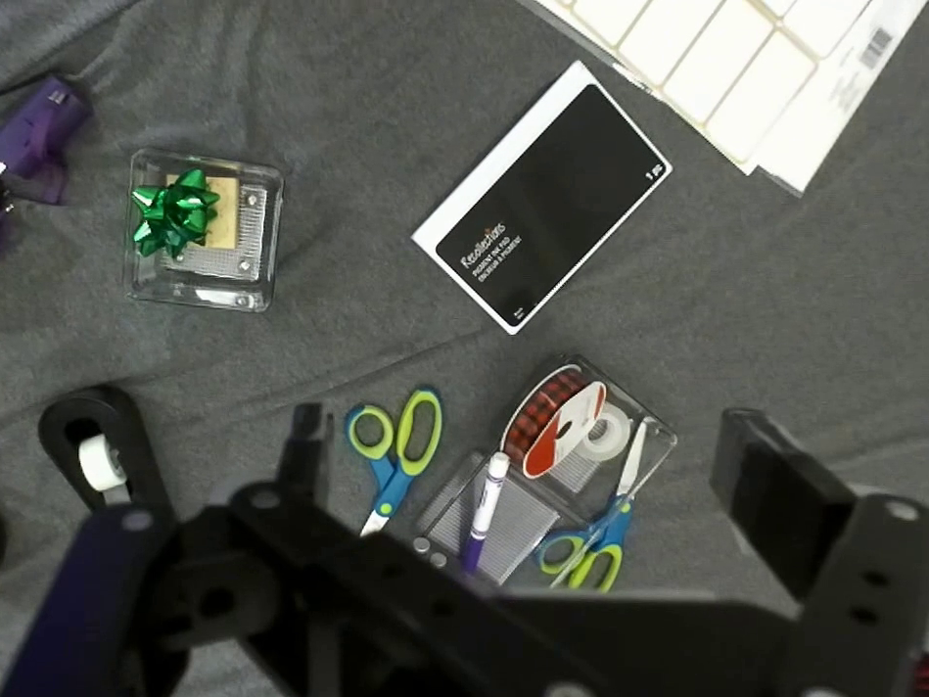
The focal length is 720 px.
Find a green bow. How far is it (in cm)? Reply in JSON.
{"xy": [177, 211], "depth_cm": 49.2}
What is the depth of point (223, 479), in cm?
63.5
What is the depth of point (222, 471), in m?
0.633
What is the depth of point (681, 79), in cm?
61.3
